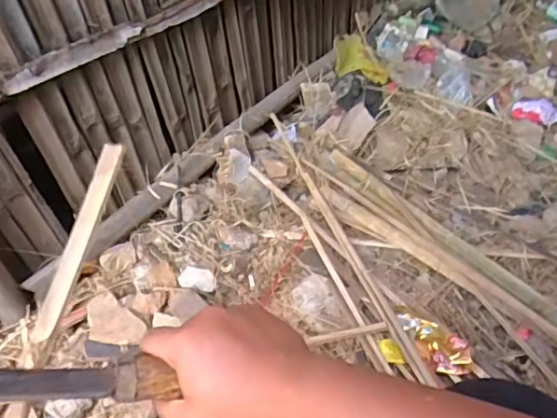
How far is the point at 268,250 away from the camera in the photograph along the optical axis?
3.273 ft

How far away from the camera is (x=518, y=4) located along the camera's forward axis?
1.493 metres

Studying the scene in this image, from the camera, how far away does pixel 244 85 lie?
1198 mm

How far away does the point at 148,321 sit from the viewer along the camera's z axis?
0.891 meters

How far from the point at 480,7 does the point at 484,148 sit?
0.578 meters

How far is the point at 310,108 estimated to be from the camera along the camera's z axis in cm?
128.0

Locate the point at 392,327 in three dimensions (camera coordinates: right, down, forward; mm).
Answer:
(181, 187, 869)

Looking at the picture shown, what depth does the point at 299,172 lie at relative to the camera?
1121 mm

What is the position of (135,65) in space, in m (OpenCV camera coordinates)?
(-0.245, -0.246, 0.947)

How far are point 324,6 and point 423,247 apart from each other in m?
0.708

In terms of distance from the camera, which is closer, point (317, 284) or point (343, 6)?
point (317, 284)

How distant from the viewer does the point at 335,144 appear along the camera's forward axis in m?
1.156

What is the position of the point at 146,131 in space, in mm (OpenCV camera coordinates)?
(-244, -144, 1021)

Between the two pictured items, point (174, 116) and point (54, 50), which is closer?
point (54, 50)

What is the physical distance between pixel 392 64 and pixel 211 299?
0.762 meters

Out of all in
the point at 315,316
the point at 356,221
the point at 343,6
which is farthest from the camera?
the point at 343,6

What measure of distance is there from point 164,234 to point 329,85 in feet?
1.997

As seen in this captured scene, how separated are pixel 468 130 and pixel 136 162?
70.9 cm

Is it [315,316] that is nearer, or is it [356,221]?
[315,316]

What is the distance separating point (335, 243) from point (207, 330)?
622 millimetres

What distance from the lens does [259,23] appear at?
1166 millimetres

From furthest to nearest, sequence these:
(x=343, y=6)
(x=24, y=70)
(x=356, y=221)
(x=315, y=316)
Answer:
(x=343, y=6) > (x=356, y=221) > (x=315, y=316) > (x=24, y=70)

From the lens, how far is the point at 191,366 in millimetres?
376
